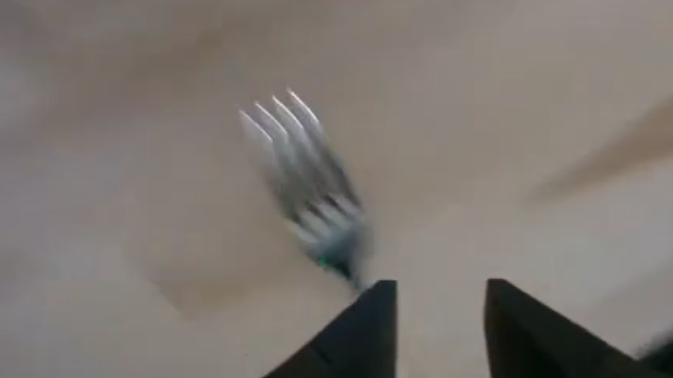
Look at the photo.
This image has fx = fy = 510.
> Does the fork at <301, 170> lie on the left-hand or right-hand side of the gripper? Tell me briefly.
Left for the fork at <301, 170>.
> how far in front of the tool tip is the fork at <301, 170>, along the approach
In centimetres, please. A rough figure will do. Tell me briefly.
Around 7 cm to go.
